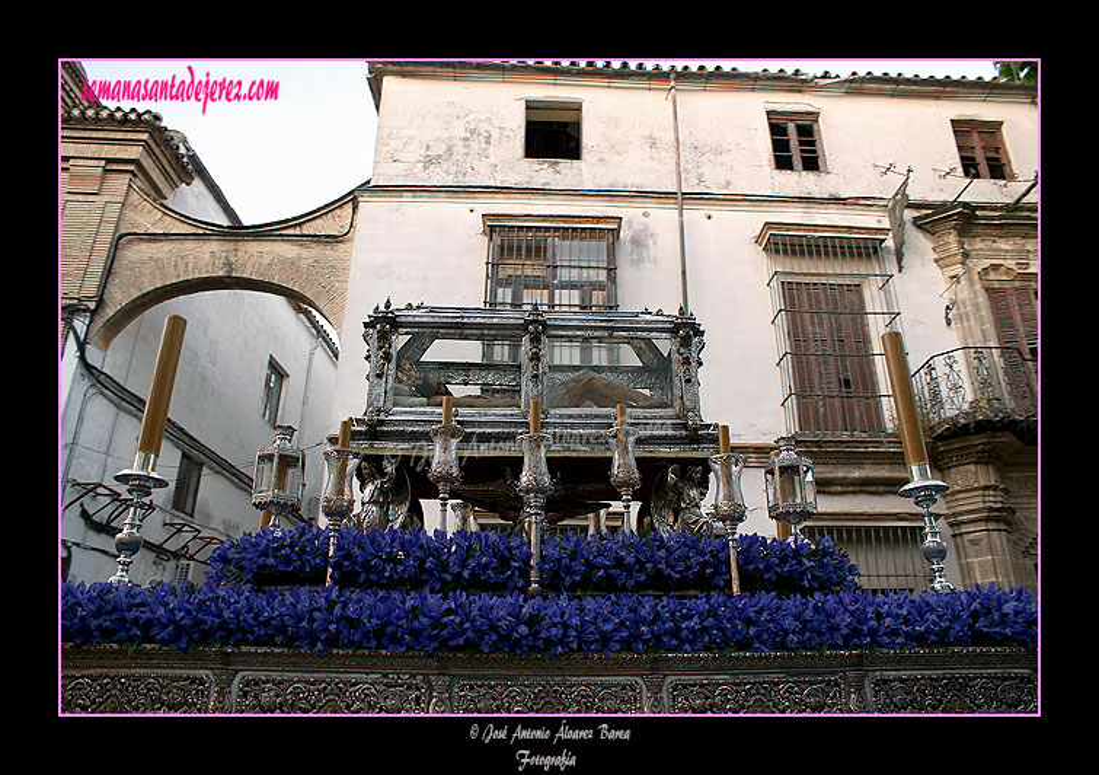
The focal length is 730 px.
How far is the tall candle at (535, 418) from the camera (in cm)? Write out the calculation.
Opposite edges: (535, 398), (535, 433)
True size ≈ 19.9 cm
Size in pixels = 433 - 398 = 35 px
Depth = focal length * true size / size in pixels = 730 * 19.9 / 35 = 415.1 cm
